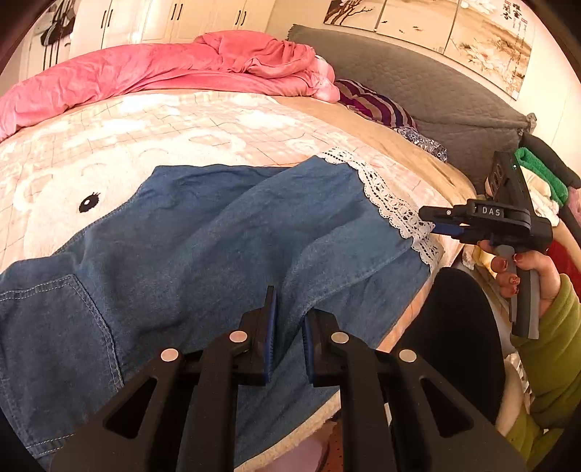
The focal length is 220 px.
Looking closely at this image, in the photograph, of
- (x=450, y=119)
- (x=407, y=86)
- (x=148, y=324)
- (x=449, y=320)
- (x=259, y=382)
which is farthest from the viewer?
(x=407, y=86)

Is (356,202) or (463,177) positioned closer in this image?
(356,202)

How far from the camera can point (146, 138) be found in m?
0.273

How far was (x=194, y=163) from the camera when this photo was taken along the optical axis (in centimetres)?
25.6

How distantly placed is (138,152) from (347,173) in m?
0.290

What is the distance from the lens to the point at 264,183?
22.1cm

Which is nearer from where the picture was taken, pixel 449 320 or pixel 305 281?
pixel 305 281

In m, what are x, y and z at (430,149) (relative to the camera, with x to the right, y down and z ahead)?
(0.709, -0.451, 0.885)

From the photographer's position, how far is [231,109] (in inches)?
17.84

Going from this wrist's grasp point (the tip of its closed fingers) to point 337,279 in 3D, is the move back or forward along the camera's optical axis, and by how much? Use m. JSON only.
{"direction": "forward", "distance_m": 0.040}

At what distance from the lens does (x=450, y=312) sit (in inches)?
8.35

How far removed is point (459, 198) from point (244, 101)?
0.660 meters

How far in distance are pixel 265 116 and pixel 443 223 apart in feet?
1.361

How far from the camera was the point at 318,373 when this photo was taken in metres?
0.064

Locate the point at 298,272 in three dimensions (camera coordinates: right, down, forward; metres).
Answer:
(0.008, 0.024, 0.162)

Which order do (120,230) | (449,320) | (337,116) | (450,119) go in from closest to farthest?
1. (120,230)
2. (449,320)
3. (337,116)
4. (450,119)

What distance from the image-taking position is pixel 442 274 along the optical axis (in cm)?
26.0

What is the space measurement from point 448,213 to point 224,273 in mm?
243

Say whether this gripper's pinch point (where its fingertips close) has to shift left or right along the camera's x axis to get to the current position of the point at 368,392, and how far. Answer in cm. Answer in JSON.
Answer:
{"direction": "right", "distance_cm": 2.3}

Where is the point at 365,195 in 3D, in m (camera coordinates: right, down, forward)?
(0.096, -0.054, 0.263)

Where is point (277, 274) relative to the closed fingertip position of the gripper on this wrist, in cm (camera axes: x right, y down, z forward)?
(-0.7, -1.0, 2.7)

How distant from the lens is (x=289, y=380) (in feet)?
0.379

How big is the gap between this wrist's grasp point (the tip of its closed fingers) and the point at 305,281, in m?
0.031

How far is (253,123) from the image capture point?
414 millimetres

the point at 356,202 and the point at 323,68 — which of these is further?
the point at 323,68

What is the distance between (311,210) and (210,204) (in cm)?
9.6

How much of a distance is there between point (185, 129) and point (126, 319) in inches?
13.05
